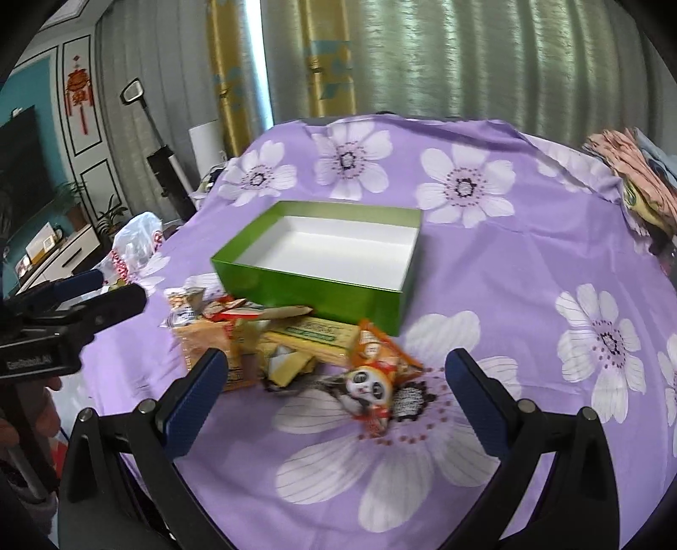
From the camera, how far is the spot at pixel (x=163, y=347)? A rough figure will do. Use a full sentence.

The distance between the lens and the spot at pixel (x=163, y=347) is 28 cm.

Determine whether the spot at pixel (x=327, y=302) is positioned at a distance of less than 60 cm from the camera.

yes

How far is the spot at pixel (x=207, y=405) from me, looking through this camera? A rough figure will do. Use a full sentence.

The spot at pixel (x=207, y=405) is at a depth of 8 cm.

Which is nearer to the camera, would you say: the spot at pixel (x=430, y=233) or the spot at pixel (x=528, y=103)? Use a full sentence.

Of the spot at pixel (x=430, y=233) and the spot at pixel (x=528, y=103), the one in front from the camera's view is the spot at pixel (x=430, y=233).

